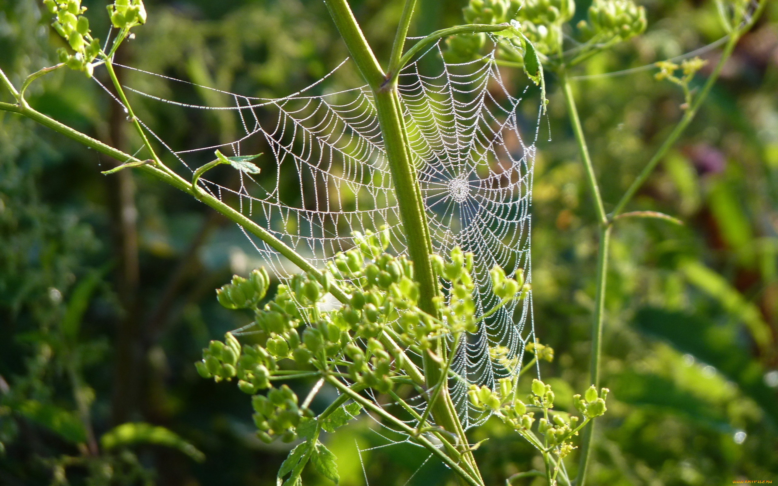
will need to grip the green plant stem seen at (x=399, y=183), how wide is it
0.5 in

Which of these is closer to the viewer: the green leaf seen at (x=148, y=438) or the green plant stem seen at (x=399, y=183)?
The green plant stem

how big is the green leaf seen at (x=148, y=438) lengthwise
3.8 in

